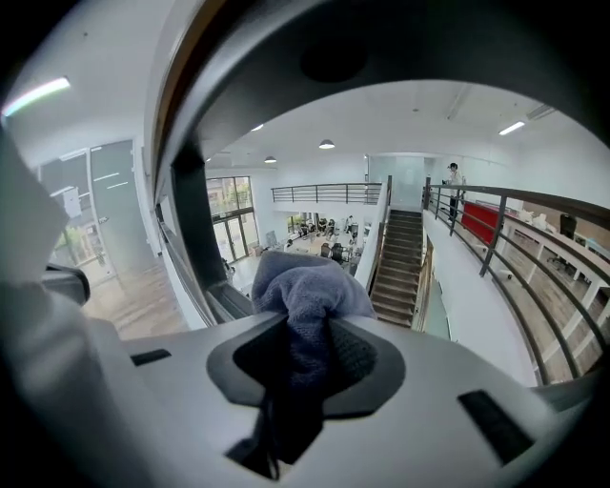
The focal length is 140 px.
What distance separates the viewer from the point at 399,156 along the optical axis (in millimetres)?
5562

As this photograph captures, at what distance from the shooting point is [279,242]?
31.310 feet

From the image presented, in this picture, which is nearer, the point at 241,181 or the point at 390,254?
the point at 390,254

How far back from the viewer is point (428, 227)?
3449 mm

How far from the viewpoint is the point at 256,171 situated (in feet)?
24.021

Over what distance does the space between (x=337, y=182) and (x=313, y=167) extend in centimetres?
151.3

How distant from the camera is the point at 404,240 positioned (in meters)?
4.151

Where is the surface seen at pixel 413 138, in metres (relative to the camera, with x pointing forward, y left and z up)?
(3.749, -3.771, 3.614)

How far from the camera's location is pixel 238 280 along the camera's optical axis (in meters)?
6.076

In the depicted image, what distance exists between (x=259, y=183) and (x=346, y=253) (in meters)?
6.066

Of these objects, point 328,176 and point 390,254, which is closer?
point 390,254

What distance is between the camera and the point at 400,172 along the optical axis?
574.2 cm

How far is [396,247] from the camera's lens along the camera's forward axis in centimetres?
414.7

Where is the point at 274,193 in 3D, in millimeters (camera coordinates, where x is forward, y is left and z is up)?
(8423, 1973, 2858)

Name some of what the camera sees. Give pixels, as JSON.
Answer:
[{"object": "cloth", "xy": [311, 286]}]

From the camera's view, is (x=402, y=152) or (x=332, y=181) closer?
(x=402, y=152)

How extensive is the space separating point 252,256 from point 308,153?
6278 mm

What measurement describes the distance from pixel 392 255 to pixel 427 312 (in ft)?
6.795
